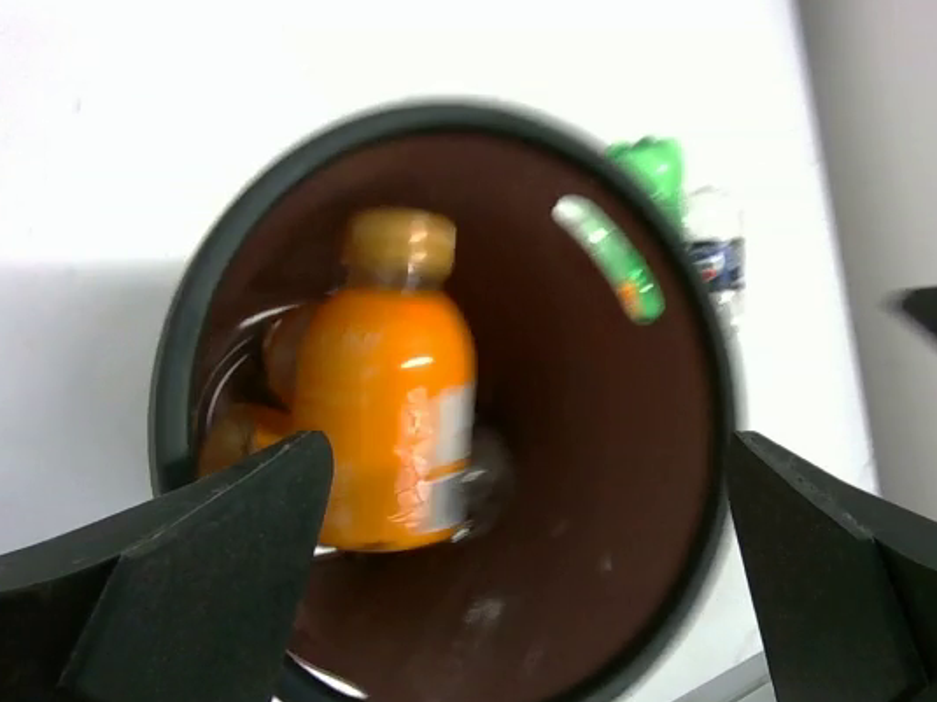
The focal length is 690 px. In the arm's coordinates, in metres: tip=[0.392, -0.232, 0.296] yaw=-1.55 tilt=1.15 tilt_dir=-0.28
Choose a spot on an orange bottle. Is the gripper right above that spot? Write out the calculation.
Orange bottle: pixel (386, 351)
Spot straight below the gripper: (395, 458)
Error right in the image ≈ -0.005 m
Error up in the image ≈ 0.033 m
Image right, in the arm's axes = (cos(yaw), sin(yaw)) = (cos(-1.55), sin(-1.55)) = (0.021, -1.000)
Image up, in the arm's axes = (-sin(yaw), cos(yaw)) = (1.000, 0.021)
Move = error right · image right + error up · image up = -0.005 · (0.021, -1.000) + 0.033 · (1.000, 0.021) = (0.033, 0.006) m
New position = tip + move = (0.392, -0.232) + (0.033, 0.006) = (0.425, -0.226) m
Distance to move = √(0.033² + 0.006²) = 0.034 m
Lined up (within 0.02 m)? 0.034 ≥ 0.02, so no
